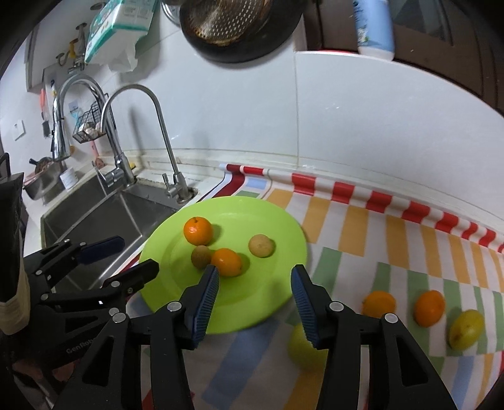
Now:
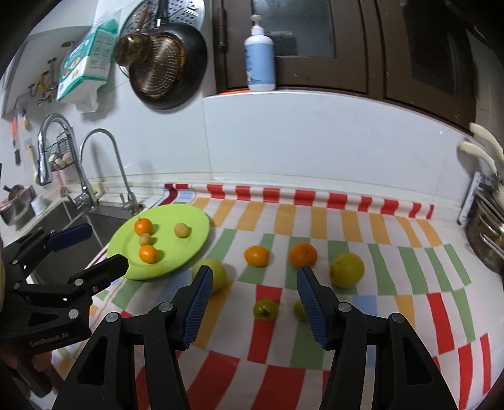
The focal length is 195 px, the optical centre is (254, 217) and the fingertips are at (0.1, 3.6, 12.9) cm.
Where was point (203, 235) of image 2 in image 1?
[298, 257]
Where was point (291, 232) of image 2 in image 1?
[407, 263]
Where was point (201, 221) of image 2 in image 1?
[292, 234]
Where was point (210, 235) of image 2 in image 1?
[309, 258]
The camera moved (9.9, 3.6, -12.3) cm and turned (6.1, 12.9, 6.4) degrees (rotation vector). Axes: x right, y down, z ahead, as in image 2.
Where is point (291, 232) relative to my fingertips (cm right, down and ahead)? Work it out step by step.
In image 1: (407, 263)
Lens distortion: too large to triangulate
Depth by eye ≈ 35.7 cm
Right of the camera ≈ 6.8 cm
Down from the camera ≈ 2.9 cm
From the fingertips = (right, down, depth) - fingertips = (6.8, 2.9, 35.7) - (0.1, 3.6, 12.9) = (6.7, -0.7, 22.8) cm
Between the fingers? no
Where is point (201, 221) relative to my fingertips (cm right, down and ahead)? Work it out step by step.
In image 1: (292, 234)
Lens distortion: small
Without the rotation = (292, 234) rotated by (-6.1, -12.9, -6.4) degrees = (251, 253)
Parallax in x = 251 - 201 = 50 px
Pixels from centre = 251 - 254 = -3 px
Depth = (focal length · move right - pixels from centre · move ahead) / parallax = (195 · 9.9 - (-3) · (-12.3)) / 50 = (1930.5 - 36.9) / 50 = 1893.6 / 50 = 37.9 cm
Right of the camera ≈ -10.6 cm
Down from the camera ≈ 0.8 cm
From the fingertips = (right, down, depth) - fingertips = (-10.6, 0.8, 37.9) - (0.1, 3.6, 12.9) = (-10.7, -2.8, 25.0) cm
Between the fingers? no
